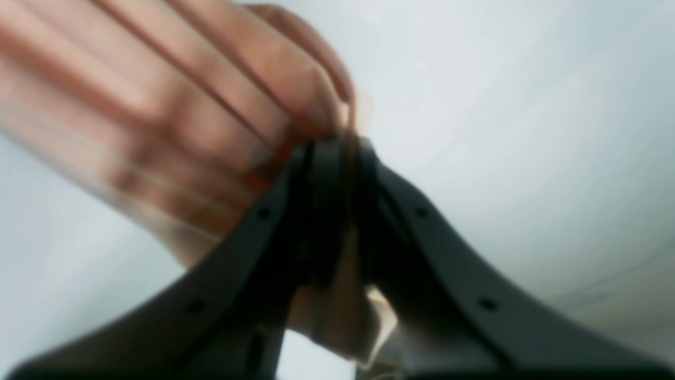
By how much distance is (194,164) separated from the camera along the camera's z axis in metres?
0.134

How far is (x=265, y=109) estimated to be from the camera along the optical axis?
0.425 ft

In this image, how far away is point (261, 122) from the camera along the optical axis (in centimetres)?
13.0

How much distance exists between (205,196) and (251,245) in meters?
0.074

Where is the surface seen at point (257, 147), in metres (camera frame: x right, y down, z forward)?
(-0.030, -0.016, 0.132)

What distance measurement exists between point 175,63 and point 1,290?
0.395m

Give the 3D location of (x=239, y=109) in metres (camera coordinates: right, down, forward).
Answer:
(-0.036, -0.029, 0.128)

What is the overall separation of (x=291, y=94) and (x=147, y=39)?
0.053 m

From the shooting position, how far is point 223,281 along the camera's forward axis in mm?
63

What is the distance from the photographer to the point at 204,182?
5.38 inches

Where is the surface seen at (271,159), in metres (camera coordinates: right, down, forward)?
(-0.025, -0.012, 0.134)

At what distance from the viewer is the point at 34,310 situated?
0.368 metres

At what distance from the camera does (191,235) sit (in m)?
0.146

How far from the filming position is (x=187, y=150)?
0.433 ft

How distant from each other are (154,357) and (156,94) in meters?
0.104

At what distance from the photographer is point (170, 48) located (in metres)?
0.123

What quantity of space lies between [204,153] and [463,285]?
0.105 meters
